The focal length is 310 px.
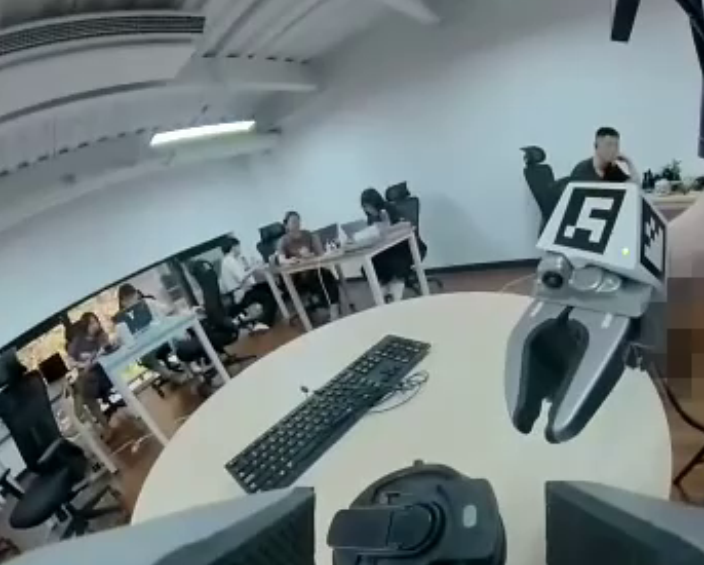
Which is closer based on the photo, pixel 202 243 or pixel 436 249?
pixel 436 249

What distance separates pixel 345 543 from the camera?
11.9 centimetres

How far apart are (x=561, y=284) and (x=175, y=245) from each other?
453.9cm

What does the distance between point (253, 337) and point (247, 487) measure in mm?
3725

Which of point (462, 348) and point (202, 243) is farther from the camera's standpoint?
point (202, 243)

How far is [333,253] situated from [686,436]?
8.747 feet

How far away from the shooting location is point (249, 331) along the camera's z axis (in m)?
4.239

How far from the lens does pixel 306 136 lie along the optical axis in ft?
13.310

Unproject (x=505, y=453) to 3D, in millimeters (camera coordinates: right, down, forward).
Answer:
(188, 213, 317)

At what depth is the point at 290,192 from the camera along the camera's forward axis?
459.4 centimetres

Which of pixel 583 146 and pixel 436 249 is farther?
pixel 436 249

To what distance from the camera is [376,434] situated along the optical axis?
44.5 centimetres

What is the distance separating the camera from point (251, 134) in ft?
14.121

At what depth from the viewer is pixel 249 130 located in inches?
168.88

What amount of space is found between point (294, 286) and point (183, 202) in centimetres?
213.4

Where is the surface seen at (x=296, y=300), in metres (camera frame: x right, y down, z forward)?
(-0.578, 0.185, 3.290)

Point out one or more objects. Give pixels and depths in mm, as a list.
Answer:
- black flip-tab lid (417, 545): 101 mm

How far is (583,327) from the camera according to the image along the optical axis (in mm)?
182
